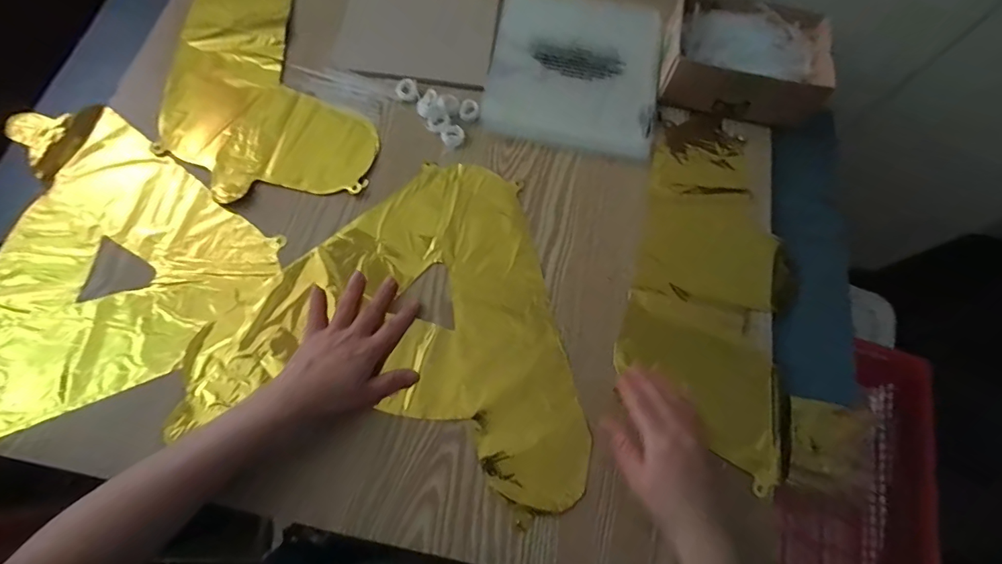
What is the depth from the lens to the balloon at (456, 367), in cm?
46.5
